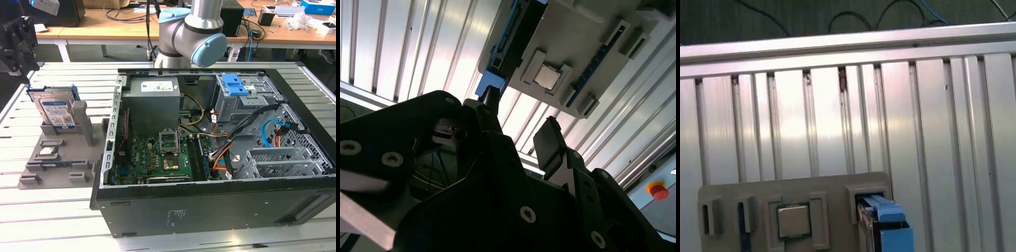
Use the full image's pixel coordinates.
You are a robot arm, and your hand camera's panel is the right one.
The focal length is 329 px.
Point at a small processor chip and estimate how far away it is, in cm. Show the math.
Pixel: (794, 221)
Edges: (792, 205), (795, 237)
Apparent size = sqrt((795 - 792)^2 + (237 - 205)^2) = 32 px
Physical size: about 3.4 cm
Depth = focal length * physical size / apparent size = 329 * 3.4 / 32 = 35.0 cm
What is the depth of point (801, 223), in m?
0.344
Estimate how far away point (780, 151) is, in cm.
36.3
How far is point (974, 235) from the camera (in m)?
0.367
